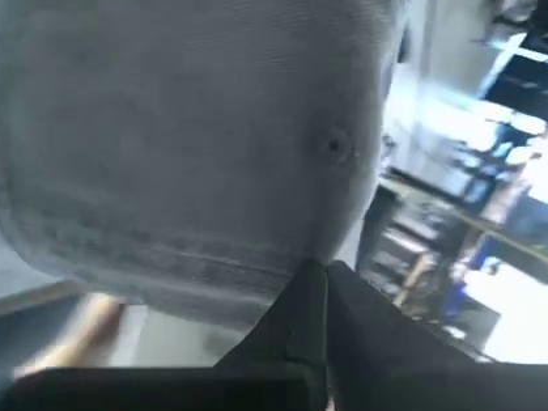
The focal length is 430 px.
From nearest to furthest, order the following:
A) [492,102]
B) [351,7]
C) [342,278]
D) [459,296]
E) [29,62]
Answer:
1. [342,278]
2. [351,7]
3. [29,62]
4. [459,296]
5. [492,102]

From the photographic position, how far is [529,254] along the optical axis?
2518 mm

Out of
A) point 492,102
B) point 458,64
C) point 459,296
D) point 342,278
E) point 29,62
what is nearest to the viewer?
point 342,278

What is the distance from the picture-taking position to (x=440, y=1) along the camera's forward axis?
9.827 feet

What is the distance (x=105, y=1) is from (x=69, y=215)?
0.066 m

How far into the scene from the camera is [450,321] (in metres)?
2.823

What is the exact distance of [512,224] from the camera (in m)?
2.742

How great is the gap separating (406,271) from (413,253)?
0.455 ft

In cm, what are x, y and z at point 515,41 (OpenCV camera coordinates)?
(260.8, -176.7, 448.2)

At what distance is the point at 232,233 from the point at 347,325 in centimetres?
5.4

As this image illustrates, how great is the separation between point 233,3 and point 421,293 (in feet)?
9.848

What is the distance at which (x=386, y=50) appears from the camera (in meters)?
0.114

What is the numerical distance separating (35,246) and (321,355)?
110mm

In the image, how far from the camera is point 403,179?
11.337ft

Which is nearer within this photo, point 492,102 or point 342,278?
point 342,278

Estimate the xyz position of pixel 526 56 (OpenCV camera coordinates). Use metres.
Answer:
(2.724, -1.600, 4.485)

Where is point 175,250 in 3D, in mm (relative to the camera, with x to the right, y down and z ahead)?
(-29, 13, 125)

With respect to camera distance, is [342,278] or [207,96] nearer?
[342,278]

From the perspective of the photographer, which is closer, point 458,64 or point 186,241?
point 186,241

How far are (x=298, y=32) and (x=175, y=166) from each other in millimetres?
51

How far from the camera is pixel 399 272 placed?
2.923 metres

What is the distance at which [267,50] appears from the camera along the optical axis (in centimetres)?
11.8

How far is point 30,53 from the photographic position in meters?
0.133
